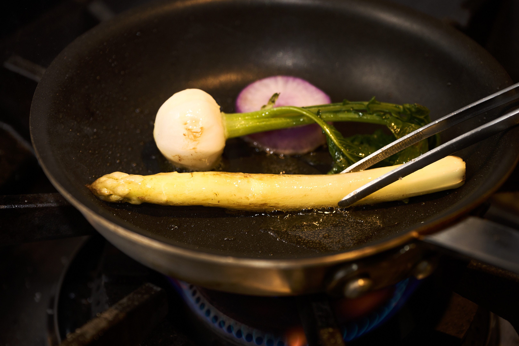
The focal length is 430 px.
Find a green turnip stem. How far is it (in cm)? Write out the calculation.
Location: (286, 119)
Edges: (225, 122), (382, 119)
Span in pixels = √((382 − 225)² + (122 − 119)²) = 157 px
Actual span ≈ 8.7 cm
Distance from the camera = focal length × actual span ÷ span in pixels = 430 × 8.7 ÷ 157 = 23.8 cm
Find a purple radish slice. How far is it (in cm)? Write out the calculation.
Location: (286, 98)
Edges: (259, 80), (310, 150)
Span in pixels = √((310 − 259)² + (150 − 80)²) = 87 px
Actual span ≈ 5.3 cm
Distance from the camera = focal length × actual span ÷ span in pixels = 430 × 5.3 ÷ 87 = 26.2 cm
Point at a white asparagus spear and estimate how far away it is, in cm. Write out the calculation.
Location: (272, 187)
Edges: (93, 192), (464, 179)
Span in pixels = √((464 − 93)² + (192 − 179)²) = 371 px
Actual span ≈ 17.5 cm
Distance from the camera = focal length × actual span ÷ span in pixels = 430 × 17.5 ÷ 371 = 20.3 cm
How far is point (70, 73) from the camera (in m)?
0.226
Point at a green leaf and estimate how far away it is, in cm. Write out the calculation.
Location: (379, 138)
Edges: (329, 149), (430, 119)
Span in pixels = √((430 − 329)² + (149 − 119)²) = 105 px
Actual span ≈ 5.6 cm
Distance from the camera = focal length × actual span ÷ span in pixels = 430 × 5.6 ÷ 105 = 22.9 cm
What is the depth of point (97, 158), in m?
0.222
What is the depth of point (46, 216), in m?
0.200
